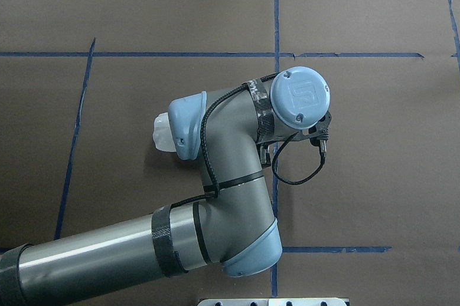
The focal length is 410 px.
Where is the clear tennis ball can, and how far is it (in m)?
(162, 135), 0.766 m
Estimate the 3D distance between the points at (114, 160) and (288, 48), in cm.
42.4
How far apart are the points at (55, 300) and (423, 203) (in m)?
0.617
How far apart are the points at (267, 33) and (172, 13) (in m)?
0.222
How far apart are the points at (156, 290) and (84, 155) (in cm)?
29.7
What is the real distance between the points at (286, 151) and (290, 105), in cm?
34.6
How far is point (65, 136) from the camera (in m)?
0.826
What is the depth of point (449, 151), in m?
0.823
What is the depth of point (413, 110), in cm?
85.8
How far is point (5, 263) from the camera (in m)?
0.454
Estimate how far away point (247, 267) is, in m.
0.467
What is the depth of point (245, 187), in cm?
47.9
